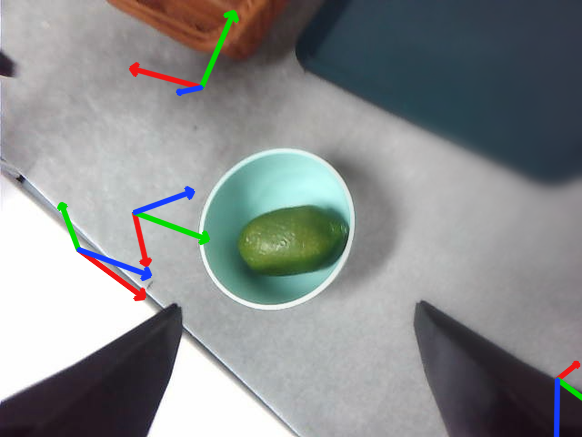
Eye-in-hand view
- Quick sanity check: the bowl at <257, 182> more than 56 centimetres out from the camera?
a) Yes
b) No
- b)
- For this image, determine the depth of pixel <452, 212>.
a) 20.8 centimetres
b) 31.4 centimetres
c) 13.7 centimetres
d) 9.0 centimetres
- b)
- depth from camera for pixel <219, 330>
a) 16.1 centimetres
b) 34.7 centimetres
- b)
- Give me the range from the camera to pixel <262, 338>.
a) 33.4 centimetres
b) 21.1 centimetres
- a)
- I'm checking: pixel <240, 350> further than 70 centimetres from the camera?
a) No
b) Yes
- a)
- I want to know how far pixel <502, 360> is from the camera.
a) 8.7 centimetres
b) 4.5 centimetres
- a)
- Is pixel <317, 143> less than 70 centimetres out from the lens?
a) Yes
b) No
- a)
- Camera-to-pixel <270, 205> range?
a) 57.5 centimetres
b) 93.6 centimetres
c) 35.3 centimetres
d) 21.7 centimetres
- c)
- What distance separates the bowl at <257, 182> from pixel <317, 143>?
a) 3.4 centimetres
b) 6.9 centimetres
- b)
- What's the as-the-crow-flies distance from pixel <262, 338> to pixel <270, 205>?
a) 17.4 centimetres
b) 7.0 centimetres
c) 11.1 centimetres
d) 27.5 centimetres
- c)
